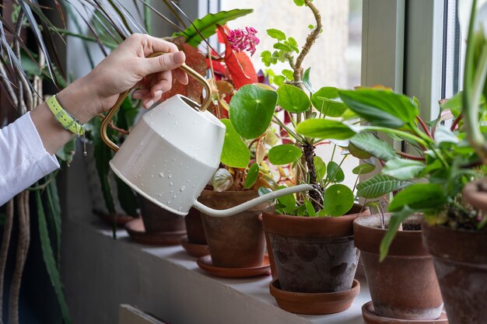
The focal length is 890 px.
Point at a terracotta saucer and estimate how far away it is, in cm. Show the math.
Location: (313, 300)
Endpoints: (275, 299), (352, 301)
Apparent size = sqrt((352 - 275)^2 + (301 - 299)^2) = 77 px
True size: about 9.8 cm
Distance from the camera = focal length * true size / apparent size = 890 * 9.8 / 77 = 113.3 cm
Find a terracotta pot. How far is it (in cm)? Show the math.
Location: (398, 270)
Endpoints: (370, 215), (423, 318)
Apparent size = sqrt((423 - 370)^2 + (318 - 215)^2) = 116 px
True size: about 13.5 cm
Distance from the camera = focal length * true size / apparent size = 890 * 13.5 / 116 = 103.6 cm
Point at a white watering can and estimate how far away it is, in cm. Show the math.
Location: (176, 154)
Endpoints: (106, 115), (309, 189)
Apparent size = sqrt((309 - 106)^2 + (189 - 115)^2) = 216 px
True size: about 24.4 cm
Distance from the camera = focal length * true size / apparent size = 890 * 24.4 / 216 = 100.5 cm
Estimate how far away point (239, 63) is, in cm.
131.5
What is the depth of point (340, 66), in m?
1.434
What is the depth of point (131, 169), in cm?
100.9
